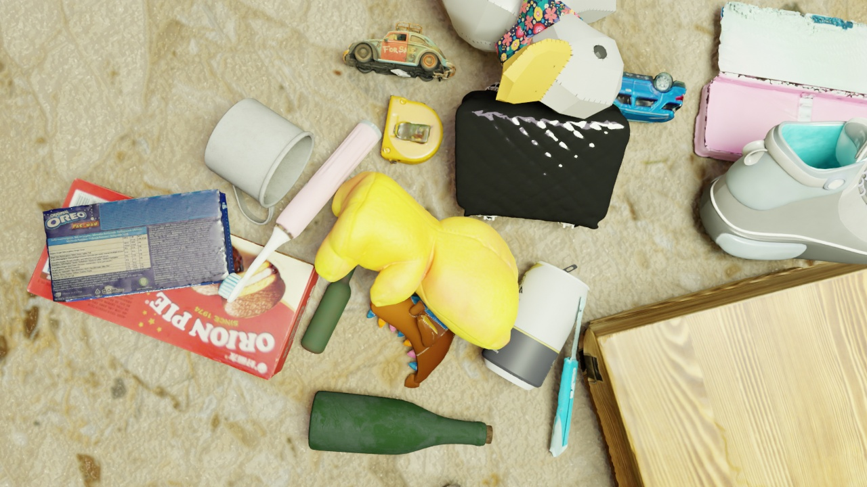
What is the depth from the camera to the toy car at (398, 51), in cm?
61.4
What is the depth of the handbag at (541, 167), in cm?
60.2
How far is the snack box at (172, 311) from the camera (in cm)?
58.9
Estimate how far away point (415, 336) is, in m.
0.577
